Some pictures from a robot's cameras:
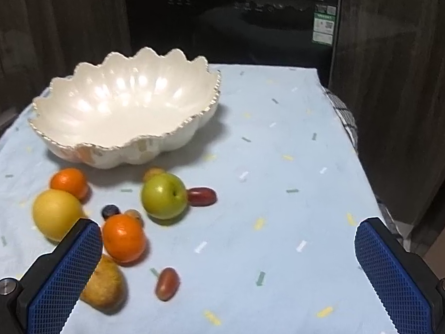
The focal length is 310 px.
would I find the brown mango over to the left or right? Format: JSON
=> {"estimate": "left"}
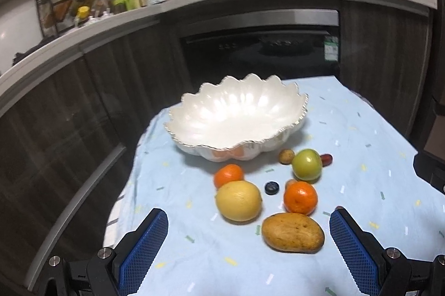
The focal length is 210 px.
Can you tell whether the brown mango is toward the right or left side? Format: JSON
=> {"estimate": "right"}
